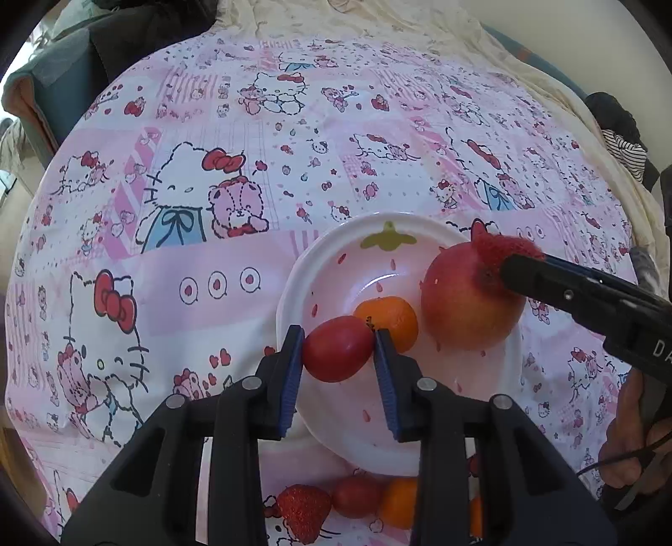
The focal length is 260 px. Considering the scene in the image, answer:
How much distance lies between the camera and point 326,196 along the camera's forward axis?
0.695 ft

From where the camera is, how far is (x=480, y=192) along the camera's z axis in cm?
24.5

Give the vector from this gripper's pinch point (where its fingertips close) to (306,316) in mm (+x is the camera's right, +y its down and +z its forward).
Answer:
(-20, -4, 36)

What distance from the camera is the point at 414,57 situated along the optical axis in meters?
0.470

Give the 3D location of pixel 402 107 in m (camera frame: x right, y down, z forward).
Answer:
(0.091, -0.228, 0.305)

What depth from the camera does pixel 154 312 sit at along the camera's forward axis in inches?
5.47

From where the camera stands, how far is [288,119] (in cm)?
25.3

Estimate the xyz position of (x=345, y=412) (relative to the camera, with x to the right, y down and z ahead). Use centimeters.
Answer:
(0.5, 9.3, 14.9)

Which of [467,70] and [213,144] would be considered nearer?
[213,144]

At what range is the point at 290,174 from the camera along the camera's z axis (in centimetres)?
21.6

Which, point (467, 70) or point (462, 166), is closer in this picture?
point (462, 166)

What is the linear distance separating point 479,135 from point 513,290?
320 millimetres

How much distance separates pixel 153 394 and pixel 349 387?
0.452ft

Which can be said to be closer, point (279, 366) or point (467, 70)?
point (279, 366)

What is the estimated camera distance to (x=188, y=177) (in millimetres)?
195

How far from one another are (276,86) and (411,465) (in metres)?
0.430

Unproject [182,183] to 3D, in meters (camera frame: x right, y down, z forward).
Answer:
(-0.137, -0.076, 0.190)

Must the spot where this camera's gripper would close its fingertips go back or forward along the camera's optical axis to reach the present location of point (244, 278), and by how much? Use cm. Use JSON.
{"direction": "forward", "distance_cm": 3.6}

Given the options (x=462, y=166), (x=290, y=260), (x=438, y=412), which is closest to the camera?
(x=438, y=412)

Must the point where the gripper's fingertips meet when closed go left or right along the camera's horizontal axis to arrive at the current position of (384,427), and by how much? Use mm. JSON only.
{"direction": "right", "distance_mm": 32}

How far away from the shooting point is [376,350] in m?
0.110

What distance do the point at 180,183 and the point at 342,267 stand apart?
16.1 centimetres

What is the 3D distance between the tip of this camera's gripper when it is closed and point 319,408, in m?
0.048

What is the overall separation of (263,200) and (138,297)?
4.72 inches

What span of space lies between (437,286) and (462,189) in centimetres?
13.9

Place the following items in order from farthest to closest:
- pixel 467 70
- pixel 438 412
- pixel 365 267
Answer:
pixel 467 70 > pixel 365 267 > pixel 438 412

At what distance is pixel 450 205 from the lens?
231 mm
